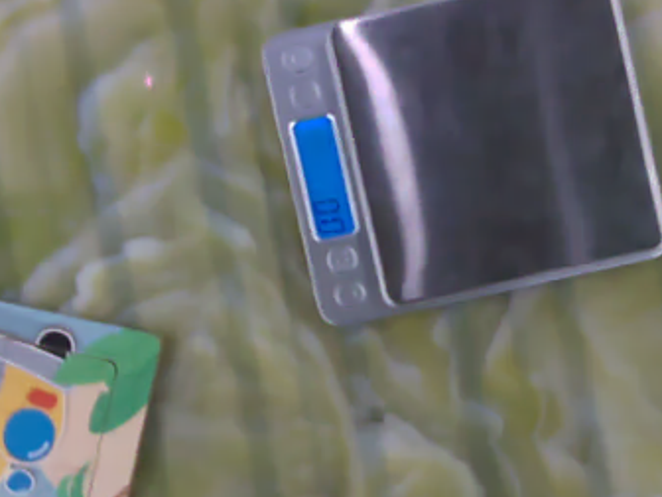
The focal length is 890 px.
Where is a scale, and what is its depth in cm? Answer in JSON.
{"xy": [460, 111], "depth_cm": 31.7}
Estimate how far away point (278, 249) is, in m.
0.33
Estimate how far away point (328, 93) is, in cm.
31.9
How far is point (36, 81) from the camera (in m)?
0.33
